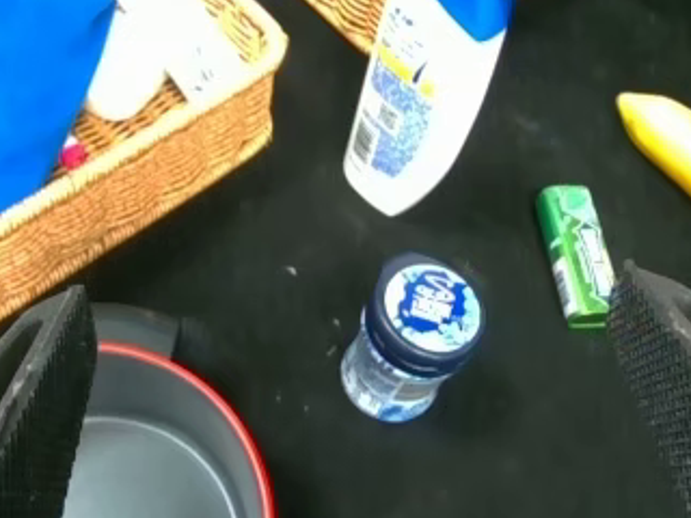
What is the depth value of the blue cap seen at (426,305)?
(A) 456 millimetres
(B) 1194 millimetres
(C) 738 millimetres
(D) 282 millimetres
D
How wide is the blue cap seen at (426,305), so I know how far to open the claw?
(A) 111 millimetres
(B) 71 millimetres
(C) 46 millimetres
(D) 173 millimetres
C
